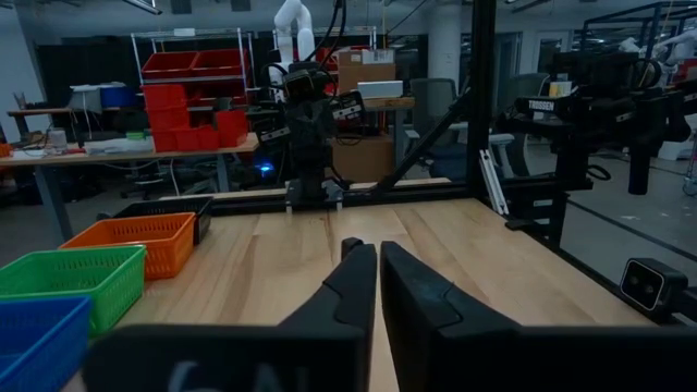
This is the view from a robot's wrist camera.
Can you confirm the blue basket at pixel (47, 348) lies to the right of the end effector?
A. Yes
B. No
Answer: B.
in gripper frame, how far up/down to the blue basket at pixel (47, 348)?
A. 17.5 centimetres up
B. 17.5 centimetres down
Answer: B.
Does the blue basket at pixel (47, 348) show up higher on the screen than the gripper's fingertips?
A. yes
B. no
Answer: B.
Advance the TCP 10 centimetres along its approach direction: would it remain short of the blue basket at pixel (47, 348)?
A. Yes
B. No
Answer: A.
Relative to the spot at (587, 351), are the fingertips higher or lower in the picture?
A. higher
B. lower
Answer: A.
